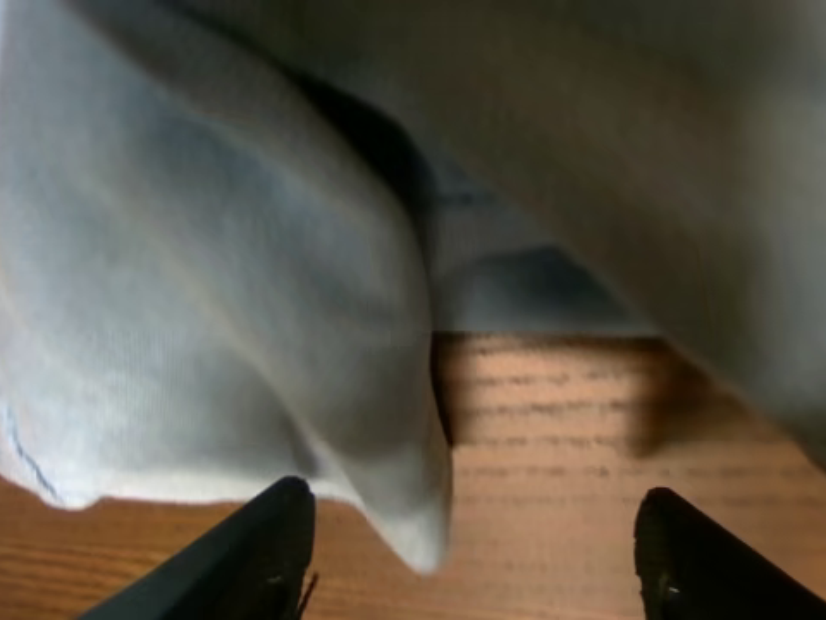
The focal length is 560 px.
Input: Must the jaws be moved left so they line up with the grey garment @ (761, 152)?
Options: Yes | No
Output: No
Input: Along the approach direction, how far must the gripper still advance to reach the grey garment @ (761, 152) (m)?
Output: 0.011 m
